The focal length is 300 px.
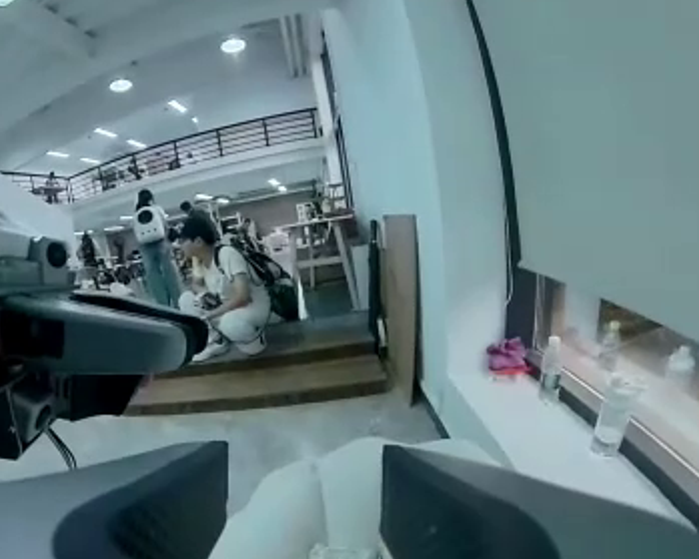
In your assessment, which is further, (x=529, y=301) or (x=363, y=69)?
(x=363, y=69)

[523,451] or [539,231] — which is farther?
[539,231]

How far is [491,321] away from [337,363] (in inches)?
46.43

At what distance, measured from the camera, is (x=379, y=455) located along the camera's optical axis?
0.739 meters

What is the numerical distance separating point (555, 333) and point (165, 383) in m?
2.461

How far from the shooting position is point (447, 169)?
40.90 inches

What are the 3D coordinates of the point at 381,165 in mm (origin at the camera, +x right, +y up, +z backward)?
(206, 708, -1833)

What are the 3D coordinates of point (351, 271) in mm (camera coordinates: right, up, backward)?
(17, 66, -2447)

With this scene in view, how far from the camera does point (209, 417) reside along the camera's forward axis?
1.701 meters

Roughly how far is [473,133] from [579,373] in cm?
92.5

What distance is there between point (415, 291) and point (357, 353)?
0.817 meters

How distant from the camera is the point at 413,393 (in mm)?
1657

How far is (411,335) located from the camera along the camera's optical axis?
160.6cm

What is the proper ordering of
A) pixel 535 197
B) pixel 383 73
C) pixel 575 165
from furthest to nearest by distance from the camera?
1. pixel 383 73
2. pixel 535 197
3. pixel 575 165

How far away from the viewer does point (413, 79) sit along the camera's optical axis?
1.035 meters

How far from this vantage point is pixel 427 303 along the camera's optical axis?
139.4 centimetres

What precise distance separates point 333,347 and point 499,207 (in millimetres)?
1428

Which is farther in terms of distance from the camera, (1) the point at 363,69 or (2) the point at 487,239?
(1) the point at 363,69

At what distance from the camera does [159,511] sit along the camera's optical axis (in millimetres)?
51

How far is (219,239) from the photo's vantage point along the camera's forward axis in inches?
73.67

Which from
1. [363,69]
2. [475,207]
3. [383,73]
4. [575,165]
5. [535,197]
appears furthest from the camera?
[363,69]

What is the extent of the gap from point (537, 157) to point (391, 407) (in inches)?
56.25

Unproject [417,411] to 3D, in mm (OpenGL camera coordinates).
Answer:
(398, -740, -1609)
